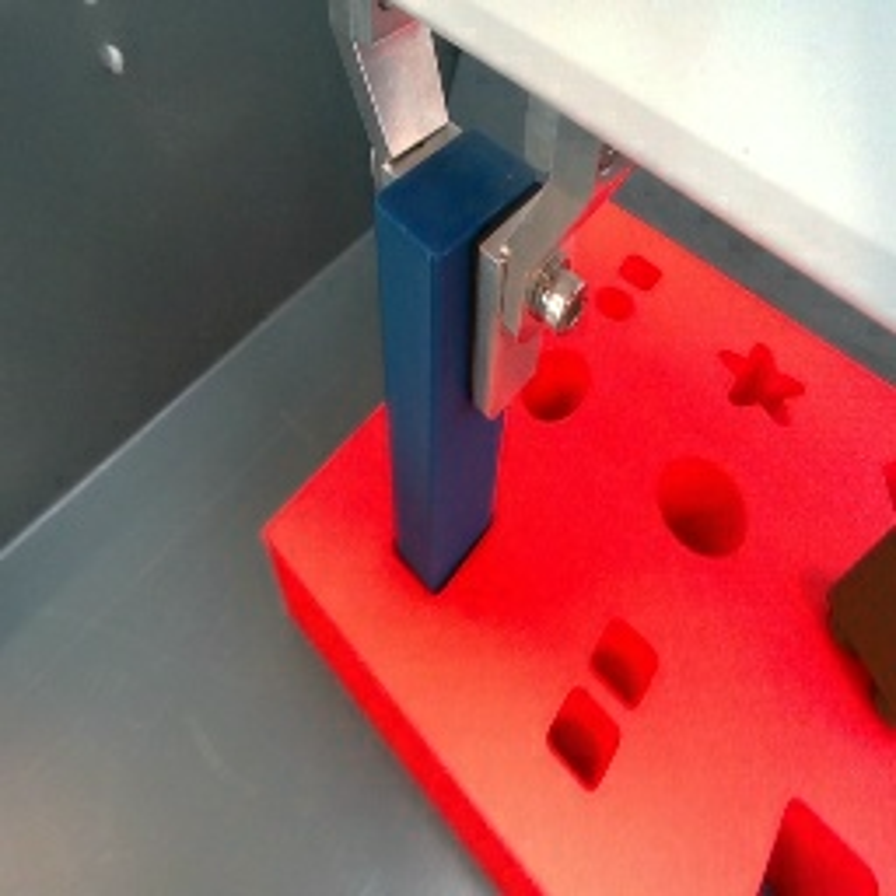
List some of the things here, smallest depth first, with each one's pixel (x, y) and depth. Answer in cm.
- brown block: [862, 603], 17.3 cm
- red shape sorter board: [635, 684], 19.6 cm

